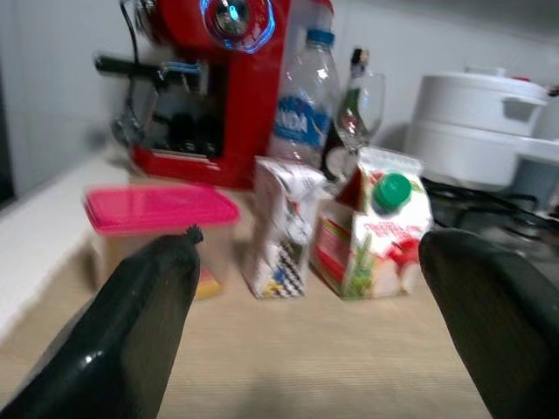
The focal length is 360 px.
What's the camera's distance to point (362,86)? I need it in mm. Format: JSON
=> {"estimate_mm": 641}
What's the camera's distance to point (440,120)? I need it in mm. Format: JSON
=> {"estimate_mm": 580}
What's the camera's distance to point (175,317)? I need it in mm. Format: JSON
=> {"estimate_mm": 81}
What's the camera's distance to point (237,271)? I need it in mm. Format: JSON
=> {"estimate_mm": 294}
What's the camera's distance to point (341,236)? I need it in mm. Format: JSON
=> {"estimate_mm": 300}
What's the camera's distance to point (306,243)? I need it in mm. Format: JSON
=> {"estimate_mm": 264}
